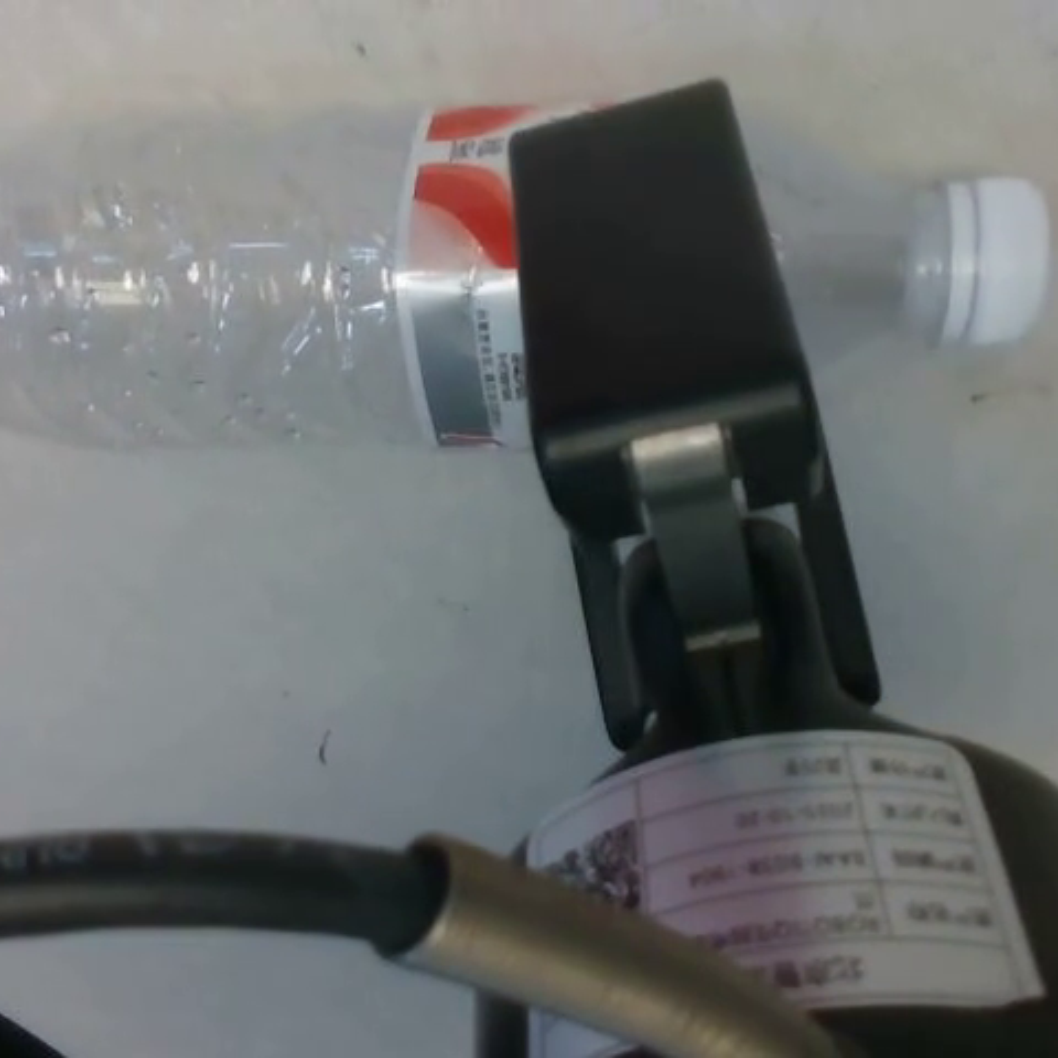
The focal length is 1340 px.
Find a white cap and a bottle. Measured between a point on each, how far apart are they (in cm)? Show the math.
White cap: pixel (997, 210), depth ≈ 25.6 cm
Bottle: pixel (239, 281), depth ≈ 26.3 cm
Offset across the image ≈ 14.6 cm
Depth offset = 26.3 − 25.6 = 0.7 cm
Straight-line distance = √(offset across the image² + depth offset²) = √(14.6² + 0.7²) = 14.6 cm
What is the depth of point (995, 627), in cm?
37.1
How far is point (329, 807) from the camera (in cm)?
45.2
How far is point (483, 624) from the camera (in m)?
0.39
